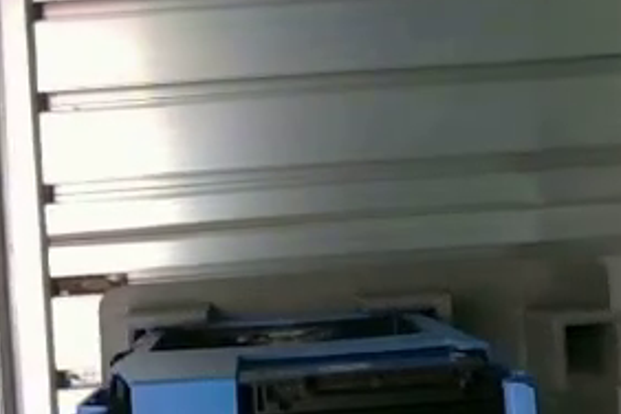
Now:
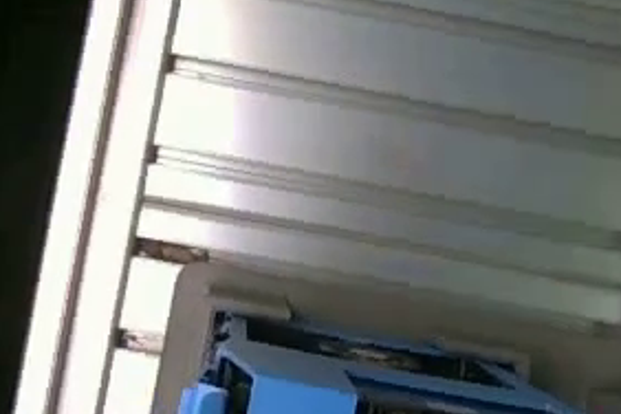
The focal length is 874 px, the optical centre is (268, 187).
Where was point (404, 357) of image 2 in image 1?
[321, 328]
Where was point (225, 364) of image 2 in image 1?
[117, 381]
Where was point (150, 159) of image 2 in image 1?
[46, 200]
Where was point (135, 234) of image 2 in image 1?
[49, 276]
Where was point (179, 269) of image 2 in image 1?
[99, 299]
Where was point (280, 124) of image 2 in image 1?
[165, 132]
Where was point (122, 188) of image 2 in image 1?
[25, 234]
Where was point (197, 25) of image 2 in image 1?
[58, 58]
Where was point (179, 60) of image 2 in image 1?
[50, 97]
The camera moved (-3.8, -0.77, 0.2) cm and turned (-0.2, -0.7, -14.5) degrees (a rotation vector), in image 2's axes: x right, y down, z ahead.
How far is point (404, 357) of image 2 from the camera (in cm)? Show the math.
Same point in image 1: (321, 328)
Lens distortion: small
With the camera's turn undone = (321, 328) rotated by (0.2, 0.7, 14.5) degrees = (295, 335)
Parallax in x = 295 − 404 = -109 px
Pixels from centre = 295 − 268 = 27 px
Depth = (focal length × move right − pixels from centre × move ahead) ÷ parallax = (874 × (-3.8) − 27 × 0.2) ÷ (-109) = (-3321.2 − 5.4) ÷ (-109) = -3326.6 ÷ (-109) = 30.5 cm
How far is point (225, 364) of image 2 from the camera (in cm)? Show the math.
Same point in image 1: (117, 381)
Lens distortion: small
With the camera's turn undone = (117, 381) rotated by (0.2, 0.7, 14.5) degrees = (85, 335)
Parallax in x = 85 − 225 = -140 px
Pixels from centre = 85 − 268 = -183 px
Depth = (focal length × move right − pixels from centre × move ahead) ÷ parallax = (874 × (-3.8) − (-183) × 0.2) ÷ (-140) = (-3321.2 − (-36.6)) ÷ (-140) = -3284.6 ÷ (-140) = 23.5 cm
